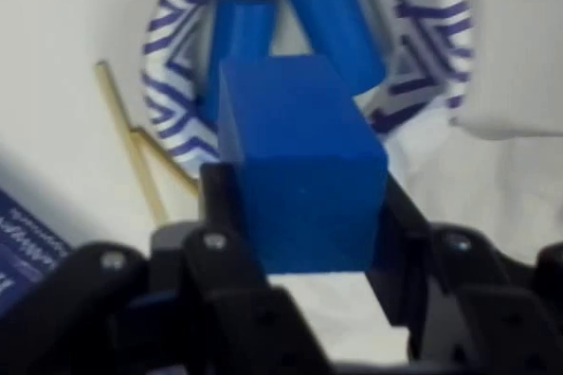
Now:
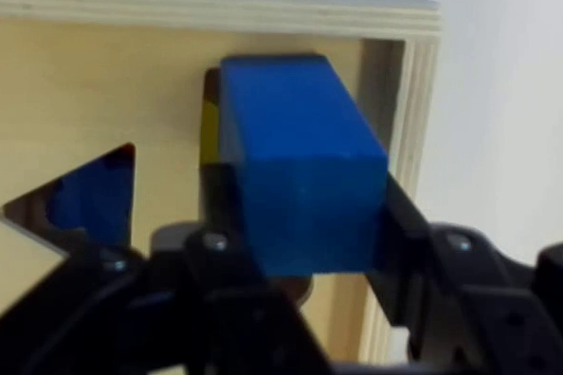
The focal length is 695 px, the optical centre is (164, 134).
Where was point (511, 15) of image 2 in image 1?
out of view
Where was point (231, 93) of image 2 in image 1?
moved
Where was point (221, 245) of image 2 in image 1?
on the gripper
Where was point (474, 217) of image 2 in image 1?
out of view
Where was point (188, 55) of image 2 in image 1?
out of view
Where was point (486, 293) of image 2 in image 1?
on the gripper
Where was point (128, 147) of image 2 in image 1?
out of view
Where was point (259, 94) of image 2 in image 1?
moved
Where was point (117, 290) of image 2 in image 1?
on the gripper
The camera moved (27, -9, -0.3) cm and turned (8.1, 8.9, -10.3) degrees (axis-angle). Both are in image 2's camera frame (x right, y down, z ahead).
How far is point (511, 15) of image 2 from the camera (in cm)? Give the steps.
In image 1: out of view, so can't triangulate
Depth ≈ 32.0 cm
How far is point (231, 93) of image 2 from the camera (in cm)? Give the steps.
In image 1: it moved, so can't triangulate
Depth ≈ 17.0 cm
